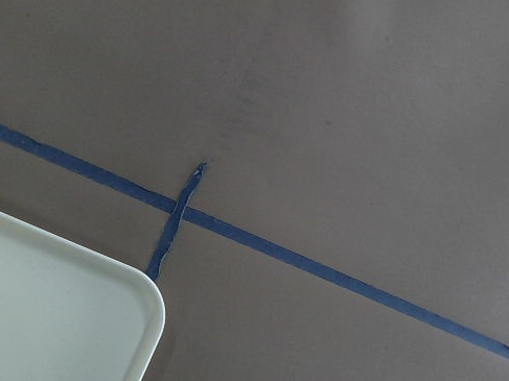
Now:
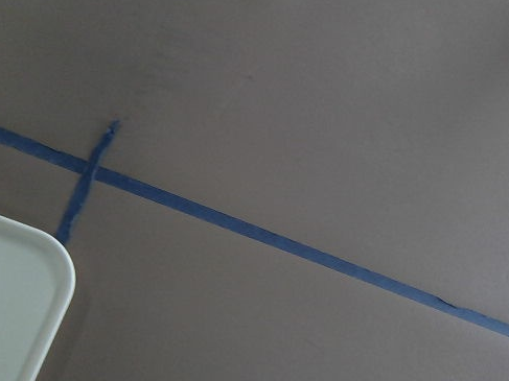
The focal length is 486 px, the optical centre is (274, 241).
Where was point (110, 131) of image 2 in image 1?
[198, 172]
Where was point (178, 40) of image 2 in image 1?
[264, 87]
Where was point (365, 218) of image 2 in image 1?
[436, 263]
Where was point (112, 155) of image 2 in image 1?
[199, 195]
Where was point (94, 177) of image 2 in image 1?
[182, 217]
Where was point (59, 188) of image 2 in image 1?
[149, 226]
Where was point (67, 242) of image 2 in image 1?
[157, 280]
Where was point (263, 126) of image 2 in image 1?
[341, 171]
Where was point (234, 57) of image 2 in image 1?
[315, 104]
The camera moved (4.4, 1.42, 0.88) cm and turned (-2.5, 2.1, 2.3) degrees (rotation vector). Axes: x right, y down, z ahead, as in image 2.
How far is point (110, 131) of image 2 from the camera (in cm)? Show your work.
Match in image 1: (198, 172)
Lens distortion: small
Without the rotation = (198, 172) rotated by (2.5, -2.1, -2.3) degrees = (176, 153)
Parallax in x = 176 - 110 = 66 px
Pixels from centre = 176 - 274 = -98 px
Depth = (focal length * move right - pixels from centre * move ahead) / parallax = (486 * 4.4 - (-98) * 0.88) / 66 = (2138.4 - (-86.24)) / 66 = 2224.64 / 66 = 33.7 cm
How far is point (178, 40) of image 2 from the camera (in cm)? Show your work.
Match in image 1: (264, 87)
Lens distortion: small
Without the rotation = (264, 87) rotated by (2.5, -2.1, -2.3) degrees = (239, 64)
Parallax in x = 239 - 178 = 61 px
Pixels from centre = 239 - 274 = -35 px
Depth = (focal length * move right - pixels from centre * move ahead) / parallax = (486 * 4.4 - (-35) * 0.88) / 61 = (2138.4 - (-30.8)) / 61 = 2169.2 / 61 = 35.6 cm
